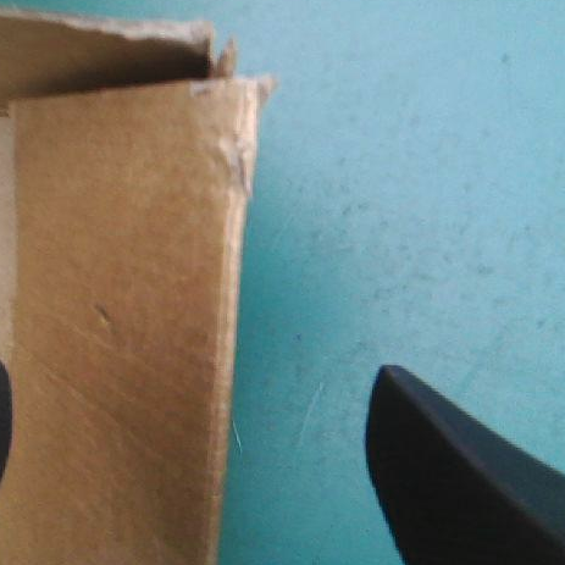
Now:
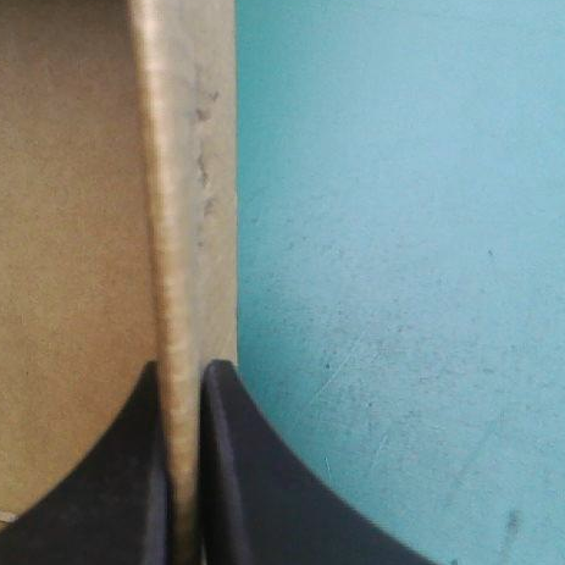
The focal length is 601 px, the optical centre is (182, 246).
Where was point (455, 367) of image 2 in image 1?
[431, 269]
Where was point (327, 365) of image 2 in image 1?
hidden
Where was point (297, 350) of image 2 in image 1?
hidden
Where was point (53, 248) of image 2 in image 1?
out of view
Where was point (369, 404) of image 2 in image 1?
[295, 337]
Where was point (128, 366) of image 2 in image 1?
out of view
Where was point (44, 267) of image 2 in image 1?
out of view
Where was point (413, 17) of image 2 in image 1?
out of view
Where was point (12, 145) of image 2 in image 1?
out of view
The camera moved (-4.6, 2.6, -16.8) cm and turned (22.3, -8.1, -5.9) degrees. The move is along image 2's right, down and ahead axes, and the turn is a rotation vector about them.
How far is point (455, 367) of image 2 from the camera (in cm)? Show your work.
In image 1: (431, 269)
Lens distortion: small
With the camera's turn undone = (431, 269) rotated by (-22.3, 8.1, 5.9) degrees = (556, 569)
Shift in y = 569 − 367 = 202 px
Pixels from centre = 569 − 246 = 323 px
Depth = (focal length × move down − pixels from centre × move ahead) / shift = (601 × 2.6 − 323 × (-16.8)) / 202 = (1562.6 − (-5426.4)) / 202 = 6989 / 202 = 34.6 cm
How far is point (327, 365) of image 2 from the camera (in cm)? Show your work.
In image 1: hidden, so can't triangulate
Depth ≈ 36.0 cm
